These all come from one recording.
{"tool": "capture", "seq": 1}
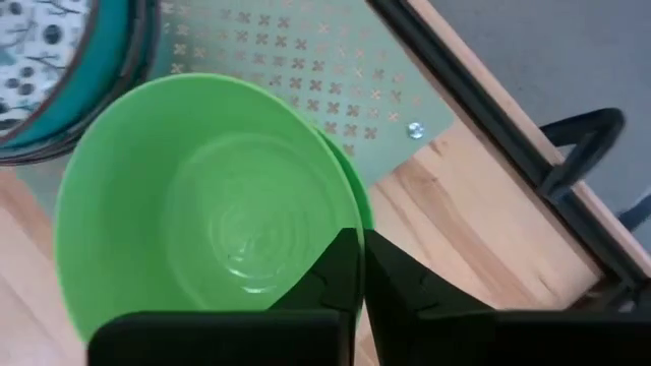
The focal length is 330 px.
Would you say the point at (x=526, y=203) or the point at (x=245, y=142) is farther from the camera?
point at (x=526, y=203)

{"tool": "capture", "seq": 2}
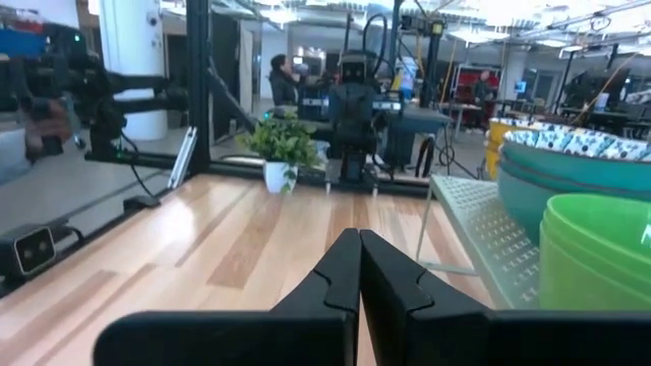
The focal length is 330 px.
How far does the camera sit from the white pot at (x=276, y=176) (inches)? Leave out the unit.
26.8

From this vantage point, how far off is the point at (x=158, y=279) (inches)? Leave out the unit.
15.6

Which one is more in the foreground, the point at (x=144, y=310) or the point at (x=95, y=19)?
point at (x=144, y=310)

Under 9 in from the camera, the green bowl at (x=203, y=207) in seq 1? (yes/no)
Yes

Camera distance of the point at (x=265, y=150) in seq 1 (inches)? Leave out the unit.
5.3

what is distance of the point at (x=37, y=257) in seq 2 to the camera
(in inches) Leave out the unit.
14.6

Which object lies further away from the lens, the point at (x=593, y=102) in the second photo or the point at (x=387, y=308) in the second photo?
point at (x=593, y=102) in the second photo

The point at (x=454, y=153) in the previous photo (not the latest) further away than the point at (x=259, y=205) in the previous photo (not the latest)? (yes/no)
Yes

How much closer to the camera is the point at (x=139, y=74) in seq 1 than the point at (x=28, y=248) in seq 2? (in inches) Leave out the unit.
8.8

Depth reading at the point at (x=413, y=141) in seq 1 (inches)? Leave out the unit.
7.6

